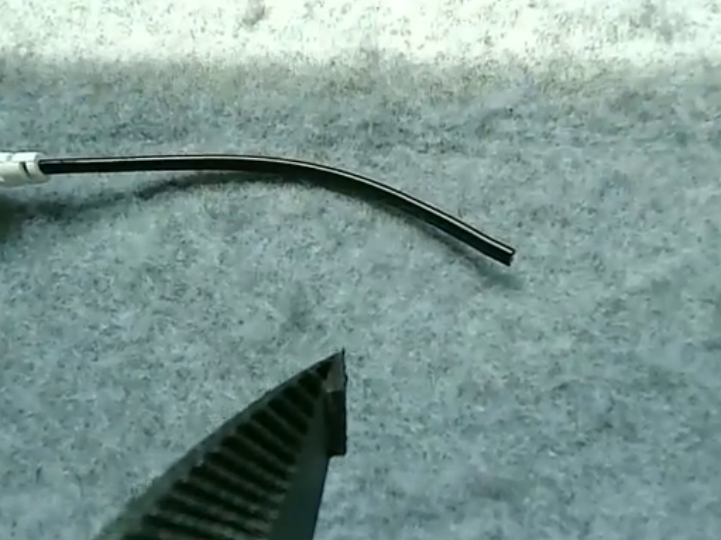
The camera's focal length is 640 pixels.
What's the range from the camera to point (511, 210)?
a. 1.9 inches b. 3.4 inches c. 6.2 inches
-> c
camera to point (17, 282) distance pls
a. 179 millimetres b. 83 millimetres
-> a
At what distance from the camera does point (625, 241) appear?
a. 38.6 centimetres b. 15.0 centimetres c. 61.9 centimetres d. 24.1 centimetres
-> b
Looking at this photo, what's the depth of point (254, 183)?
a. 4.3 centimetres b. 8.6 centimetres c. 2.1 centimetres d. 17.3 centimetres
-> d
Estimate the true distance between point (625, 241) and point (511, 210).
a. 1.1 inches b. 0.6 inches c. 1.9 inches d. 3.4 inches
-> a
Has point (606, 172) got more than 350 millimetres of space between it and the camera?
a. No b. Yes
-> a
